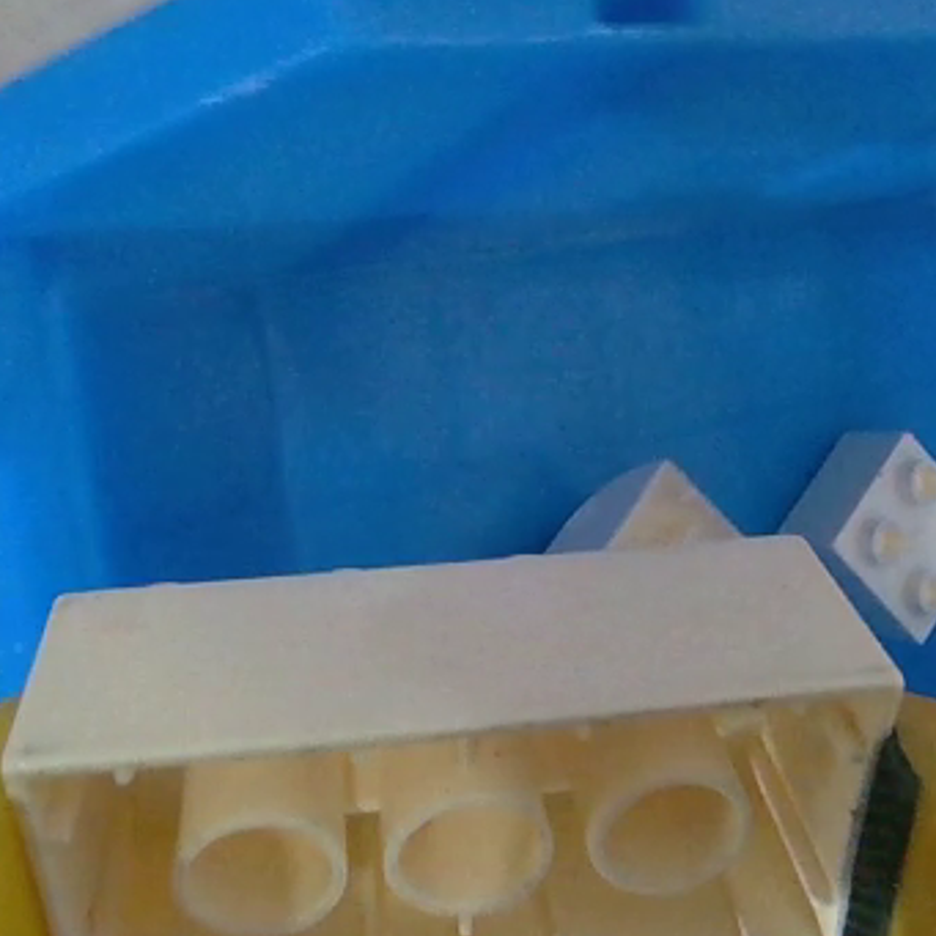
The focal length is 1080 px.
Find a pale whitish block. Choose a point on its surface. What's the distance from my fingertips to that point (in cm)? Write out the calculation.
Where the fingertips would meet: pixel (468, 767), depth ≈ 9.3 cm
Pale whitish block: pixel (509, 660), depth ≈ 8.1 cm
Ahead = object depth - fingertip depth = 8.1 - 9.3 = -1.2 cm
Right of the fingertips ≈ 0.3 cm
Down from the fingertips ≈ -1.3 cm
Straight-line distance = √(ahead² + right² + down²) = √((-1.2)² + 0.3² + (-1.3)²) = 1.8 cm
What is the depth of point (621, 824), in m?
0.086
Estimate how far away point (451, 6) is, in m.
0.090
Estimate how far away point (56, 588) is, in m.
0.124
